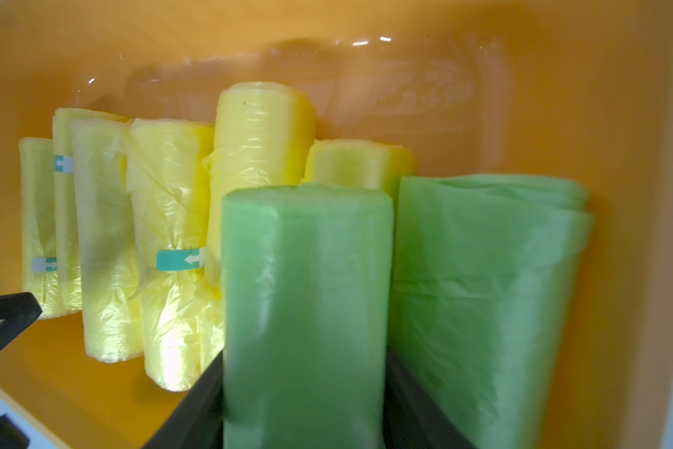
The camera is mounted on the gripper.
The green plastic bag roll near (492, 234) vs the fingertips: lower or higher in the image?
higher
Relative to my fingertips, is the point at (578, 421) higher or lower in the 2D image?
lower
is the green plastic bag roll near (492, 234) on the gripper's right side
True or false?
true
